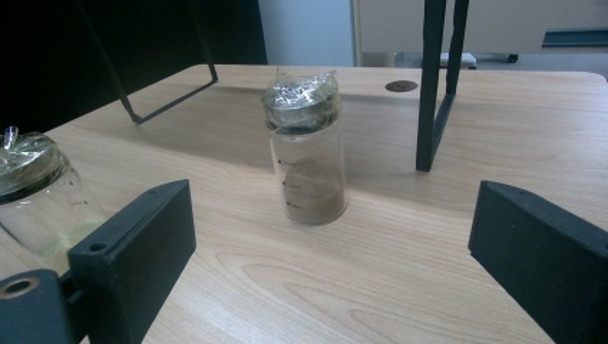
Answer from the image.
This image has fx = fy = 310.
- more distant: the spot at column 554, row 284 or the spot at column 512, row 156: the spot at column 512, row 156
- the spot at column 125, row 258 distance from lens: 65 millimeters
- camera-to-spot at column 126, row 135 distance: 632 millimeters
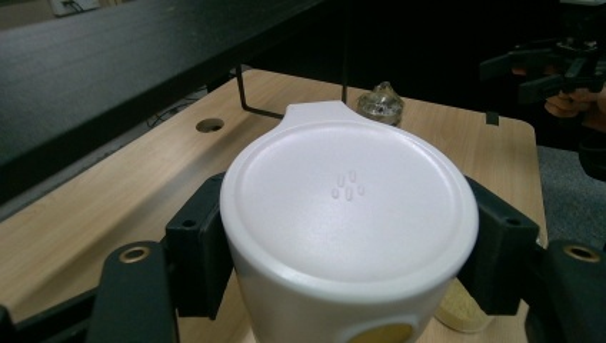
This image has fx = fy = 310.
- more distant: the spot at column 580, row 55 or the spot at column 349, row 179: the spot at column 580, row 55
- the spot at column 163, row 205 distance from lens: 490 millimeters
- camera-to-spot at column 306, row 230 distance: 72 millimeters
